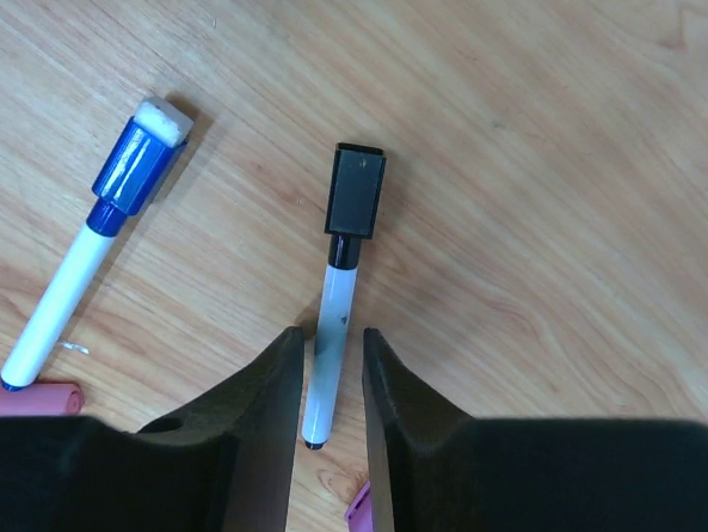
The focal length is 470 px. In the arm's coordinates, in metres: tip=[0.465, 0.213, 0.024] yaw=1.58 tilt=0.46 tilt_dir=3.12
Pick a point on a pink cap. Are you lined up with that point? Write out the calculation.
Pink cap: pixel (359, 512)
Where the gripper would land: (332, 340)
Error right in the image ≈ 0.009 m
Error up in the image ≈ -0.076 m
Image right, in the arm's axes = (cos(yaw), sin(yaw)) = (cos(1.58), sin(1.58)) = (-0.009, 1.000)
Image up, in the arm's axes = (-sin(yaw), cos(yaw)) = (-1.000, -0.009)
Move = error right * image right + error up * image up = 0.009 * (-0.009, 1.000) + (-0.076) * (-1.000, -0.009) = (0.076, 0.010) m
New position = tip + move = (0.465, 0.213) + (0.076, 0.010) = (0.541, 0.223) m
Length of the move = sqrt(0.076^2 + 0.010^2) = 0.077 m
Lined up (within 0.02 m)? 0.077 >= 0.02, so no
